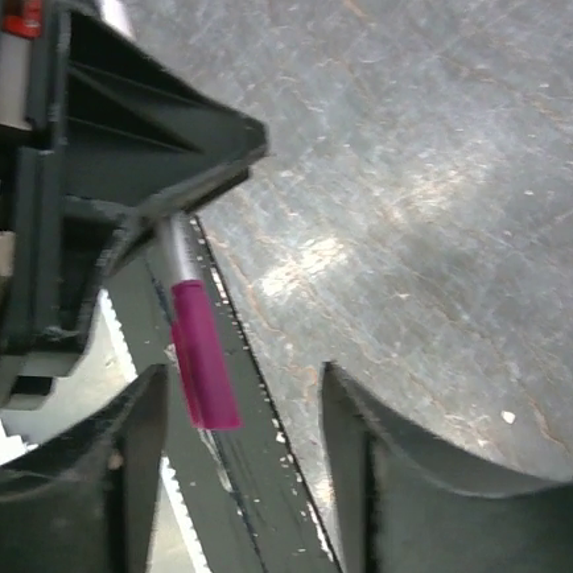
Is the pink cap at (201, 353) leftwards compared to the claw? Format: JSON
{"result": true}

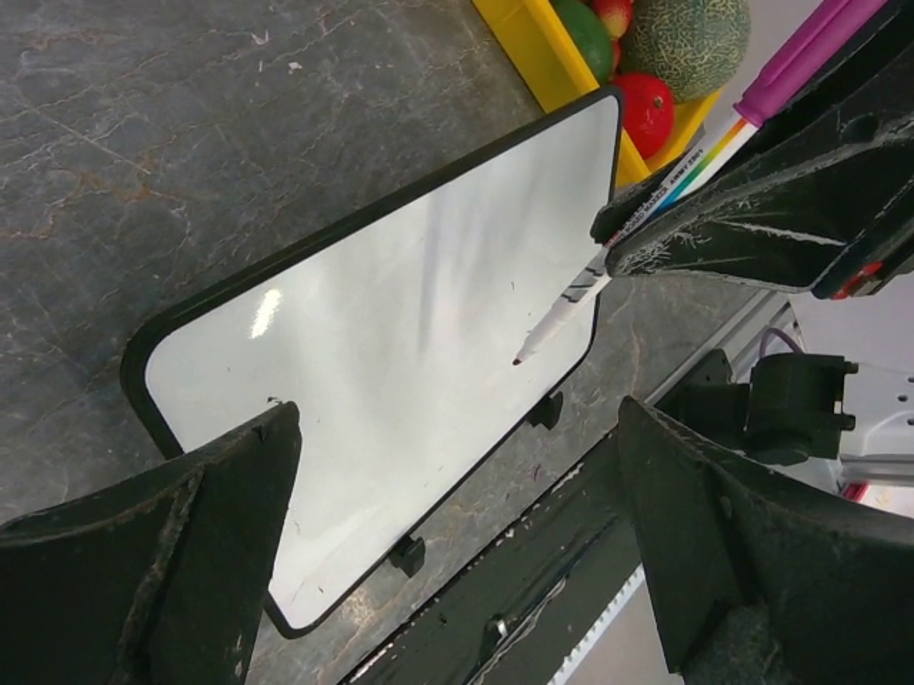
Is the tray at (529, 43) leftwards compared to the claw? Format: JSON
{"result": false}

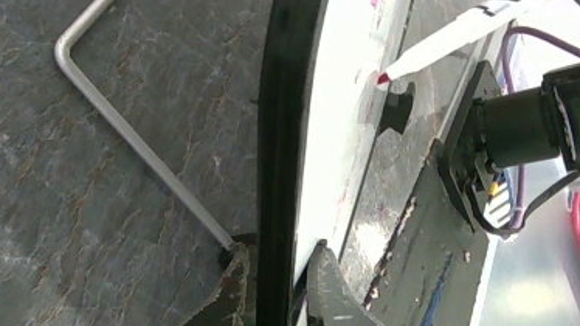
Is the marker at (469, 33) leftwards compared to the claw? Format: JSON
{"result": false}

